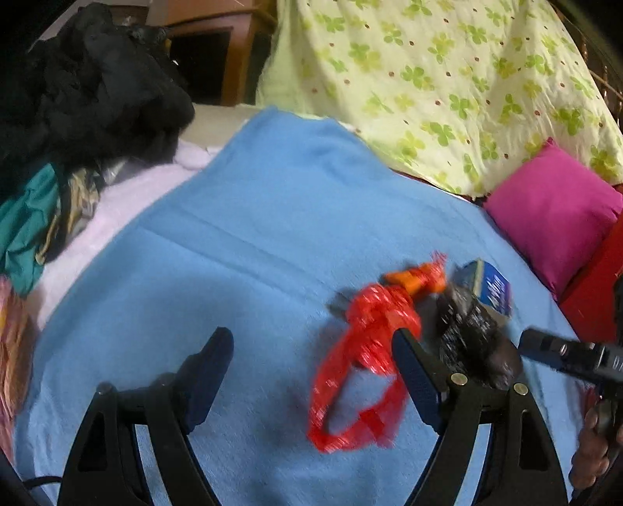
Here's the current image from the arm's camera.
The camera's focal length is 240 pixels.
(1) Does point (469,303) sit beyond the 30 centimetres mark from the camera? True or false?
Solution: False.
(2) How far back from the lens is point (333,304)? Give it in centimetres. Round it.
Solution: Estimated at 20 centimetres.
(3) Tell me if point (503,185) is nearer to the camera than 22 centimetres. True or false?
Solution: False.
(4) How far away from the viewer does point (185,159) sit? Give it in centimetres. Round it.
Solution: 40 centimetres.
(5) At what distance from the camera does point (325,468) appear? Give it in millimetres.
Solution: That's 106 millimetres.
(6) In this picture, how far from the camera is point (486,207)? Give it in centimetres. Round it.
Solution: The depth is 56 centimetres.
